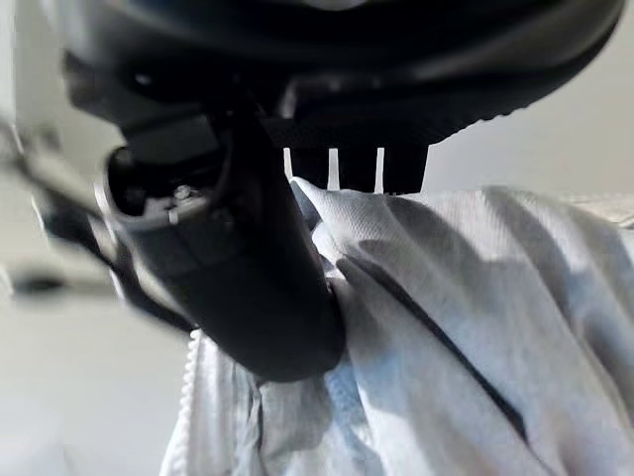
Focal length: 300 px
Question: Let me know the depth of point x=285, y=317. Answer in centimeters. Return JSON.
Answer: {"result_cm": 6.3}

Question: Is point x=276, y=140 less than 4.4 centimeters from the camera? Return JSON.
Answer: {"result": false}

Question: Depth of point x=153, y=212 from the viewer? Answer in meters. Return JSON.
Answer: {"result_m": 0.051}

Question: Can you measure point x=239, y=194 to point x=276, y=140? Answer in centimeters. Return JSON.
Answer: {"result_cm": 2.9}

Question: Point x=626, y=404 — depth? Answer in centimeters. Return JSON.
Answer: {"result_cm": 9.7}

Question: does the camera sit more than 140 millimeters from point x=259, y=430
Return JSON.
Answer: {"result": false}

